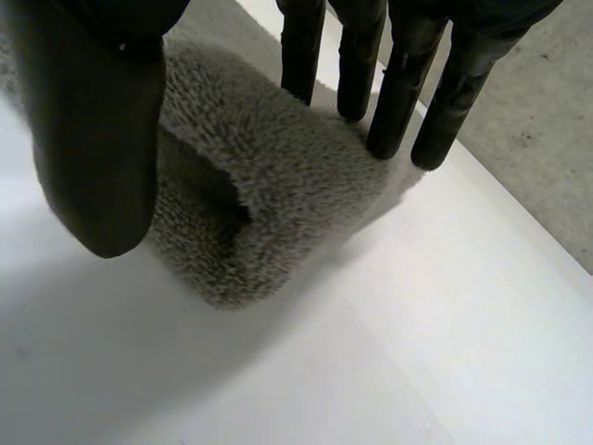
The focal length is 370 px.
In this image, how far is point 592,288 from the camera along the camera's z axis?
52.2 centimetres

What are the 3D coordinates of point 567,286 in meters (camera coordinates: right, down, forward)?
(0.365, 0.089, 0.481)

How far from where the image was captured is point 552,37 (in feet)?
1.752

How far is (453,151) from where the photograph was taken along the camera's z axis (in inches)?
22.30

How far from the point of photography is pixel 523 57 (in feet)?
1.834

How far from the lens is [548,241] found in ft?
1.784

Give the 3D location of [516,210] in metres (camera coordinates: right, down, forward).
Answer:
(0.342, -0.013, 0.554)

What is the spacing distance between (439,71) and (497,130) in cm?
14.0

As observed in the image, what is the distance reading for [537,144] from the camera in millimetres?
571

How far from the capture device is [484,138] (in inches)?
24.19

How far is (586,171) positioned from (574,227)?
0.088 metres

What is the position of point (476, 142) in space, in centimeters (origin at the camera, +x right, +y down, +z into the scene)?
(31.5, -13.2, 62.2)

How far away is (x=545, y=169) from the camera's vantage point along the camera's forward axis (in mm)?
572

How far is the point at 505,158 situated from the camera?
602mm
